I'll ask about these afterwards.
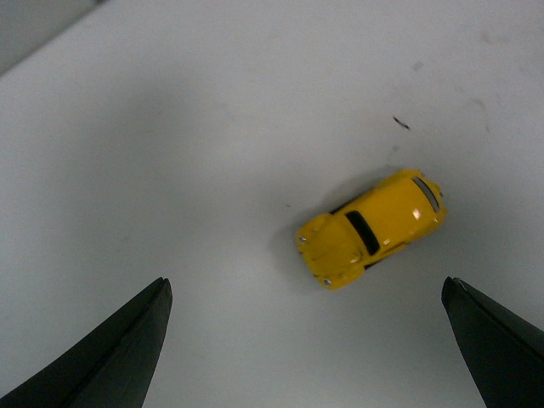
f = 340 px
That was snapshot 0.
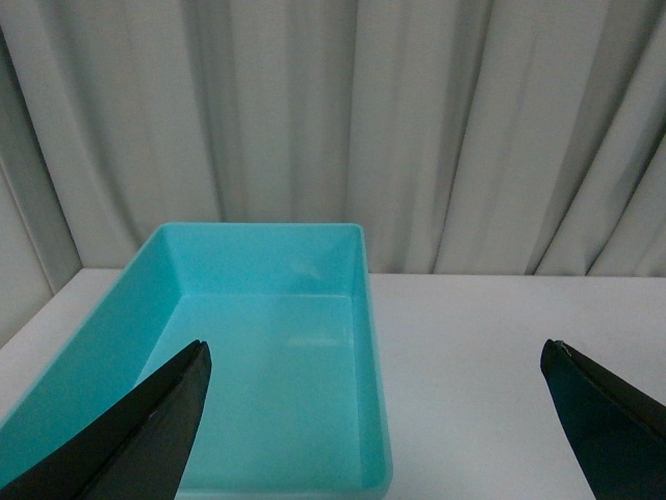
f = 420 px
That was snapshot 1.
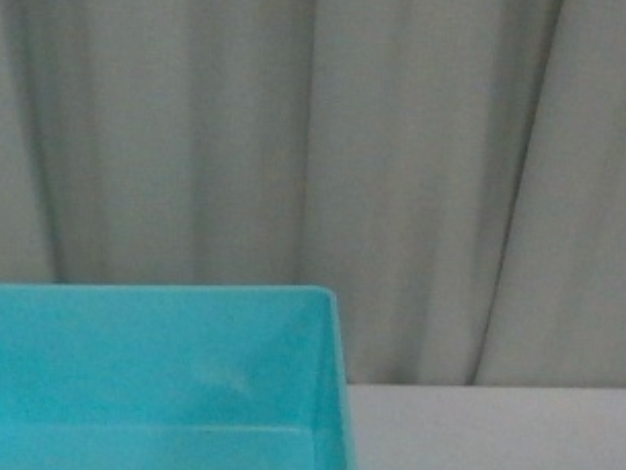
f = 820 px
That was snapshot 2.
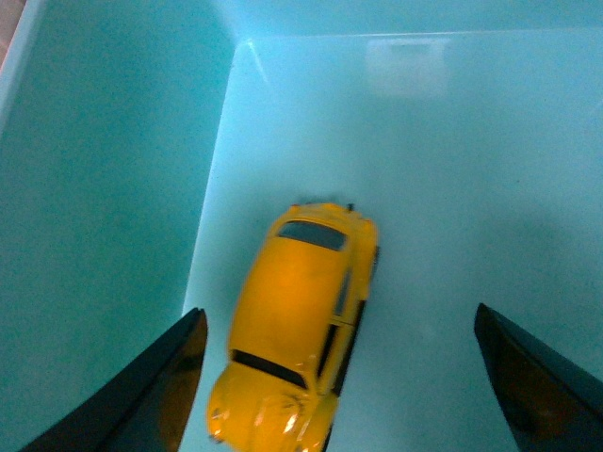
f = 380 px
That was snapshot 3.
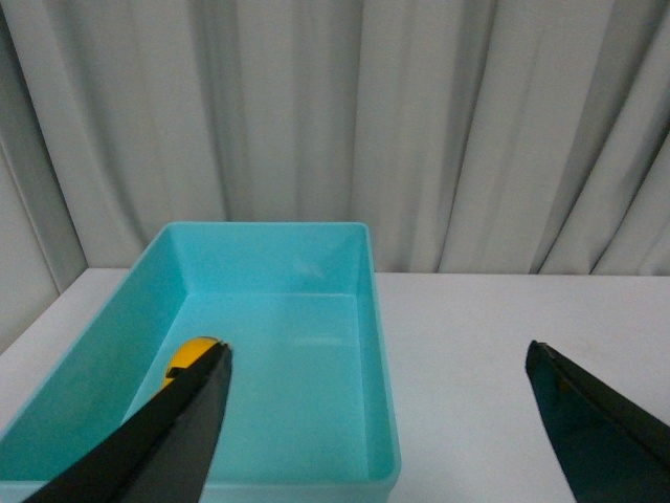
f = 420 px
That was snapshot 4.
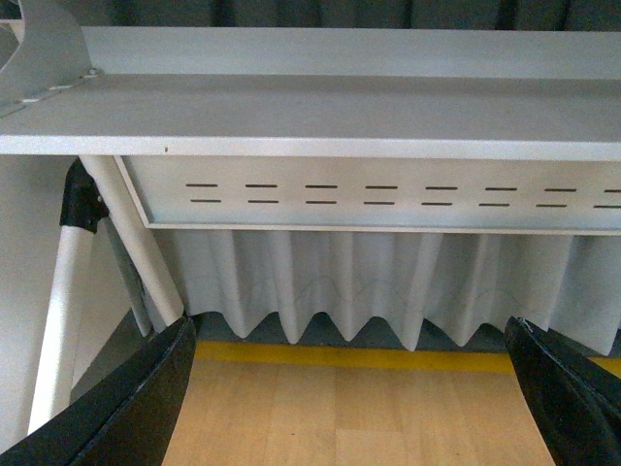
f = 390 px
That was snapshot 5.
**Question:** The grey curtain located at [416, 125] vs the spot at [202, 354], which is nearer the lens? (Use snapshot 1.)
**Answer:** spot at [202, 354]

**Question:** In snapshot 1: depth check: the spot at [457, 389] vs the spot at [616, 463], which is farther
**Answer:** spot at [457, 389]

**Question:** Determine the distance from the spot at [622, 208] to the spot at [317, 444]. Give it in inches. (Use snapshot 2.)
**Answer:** 9.2

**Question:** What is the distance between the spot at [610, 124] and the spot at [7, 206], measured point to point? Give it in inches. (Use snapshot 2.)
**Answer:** 14.1

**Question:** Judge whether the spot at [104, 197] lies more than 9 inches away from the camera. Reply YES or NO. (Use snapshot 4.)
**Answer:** YES

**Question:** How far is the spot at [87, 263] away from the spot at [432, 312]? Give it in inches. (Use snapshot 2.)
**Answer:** 9.1

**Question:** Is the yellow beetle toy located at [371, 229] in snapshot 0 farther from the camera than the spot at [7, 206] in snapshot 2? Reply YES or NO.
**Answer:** NO

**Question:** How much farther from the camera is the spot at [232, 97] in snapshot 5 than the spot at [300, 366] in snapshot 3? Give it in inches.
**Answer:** 12.9

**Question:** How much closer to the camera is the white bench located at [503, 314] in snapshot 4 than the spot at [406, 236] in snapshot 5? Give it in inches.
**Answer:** 7.6

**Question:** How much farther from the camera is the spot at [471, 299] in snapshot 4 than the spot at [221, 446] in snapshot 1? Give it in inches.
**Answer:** 7.5

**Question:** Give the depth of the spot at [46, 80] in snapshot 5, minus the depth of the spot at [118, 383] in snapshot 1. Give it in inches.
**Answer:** 2.3

